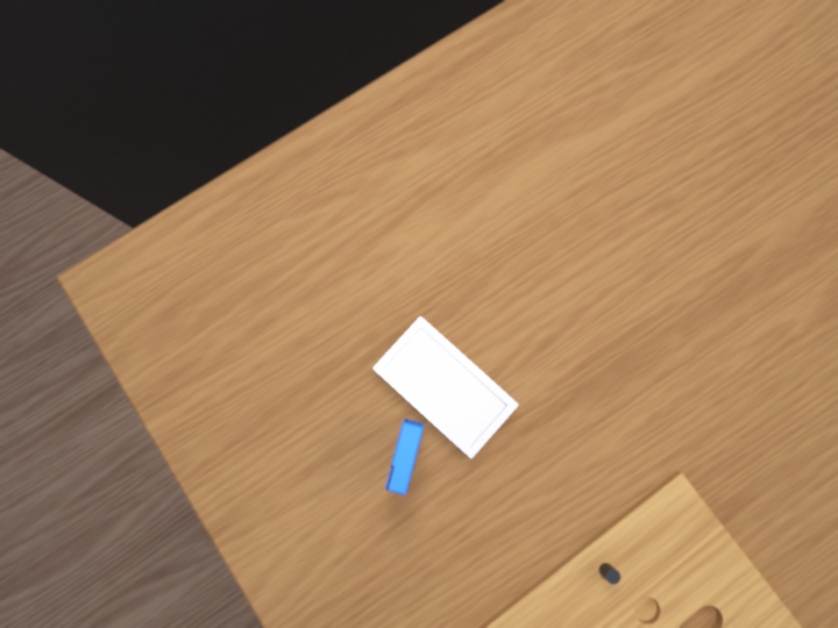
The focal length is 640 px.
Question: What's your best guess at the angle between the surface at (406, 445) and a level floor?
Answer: 0 deg.

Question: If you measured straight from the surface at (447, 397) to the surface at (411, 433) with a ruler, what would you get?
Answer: 61 mm.

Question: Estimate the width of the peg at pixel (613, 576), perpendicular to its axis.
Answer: 8 mm.

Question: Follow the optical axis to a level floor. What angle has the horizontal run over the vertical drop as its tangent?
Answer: 8 deg.

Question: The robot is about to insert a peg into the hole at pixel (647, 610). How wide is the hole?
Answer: 15 mm.

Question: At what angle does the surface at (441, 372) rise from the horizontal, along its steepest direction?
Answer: 0 deg.

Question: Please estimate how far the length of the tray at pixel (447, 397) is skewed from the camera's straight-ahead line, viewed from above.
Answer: 48 deg.

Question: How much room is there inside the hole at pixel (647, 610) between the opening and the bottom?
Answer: 6 mm.

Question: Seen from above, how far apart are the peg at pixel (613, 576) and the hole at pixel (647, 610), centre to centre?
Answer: 31 mm.

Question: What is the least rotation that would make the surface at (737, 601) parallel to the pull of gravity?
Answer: 90 deg.

